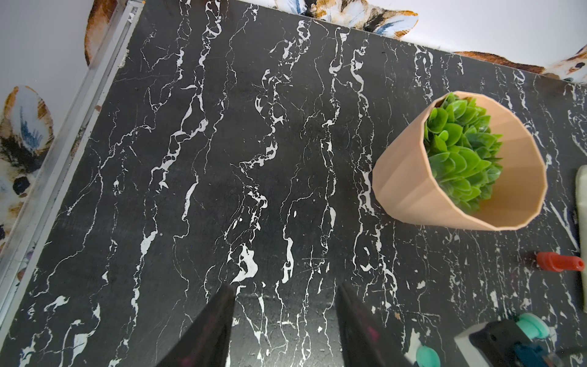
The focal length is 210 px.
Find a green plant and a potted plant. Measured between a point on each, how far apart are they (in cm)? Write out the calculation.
Green plant: at (461, 144), depth: about 19.2 cm
Potted plant: at (422, 191), depth: about 19.8 cm
Gap across the image: about 5.3 cm
Depth gap = 19.8 - 19.2 = 0.6 cm
Total distance = sqrt(gap across the image^2 + depth gap^2) = sqrt(5.3^2 + 0.6^2) = 5.3 cm
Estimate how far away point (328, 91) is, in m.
0.338
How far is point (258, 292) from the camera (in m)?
0.249
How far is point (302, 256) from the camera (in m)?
0.267
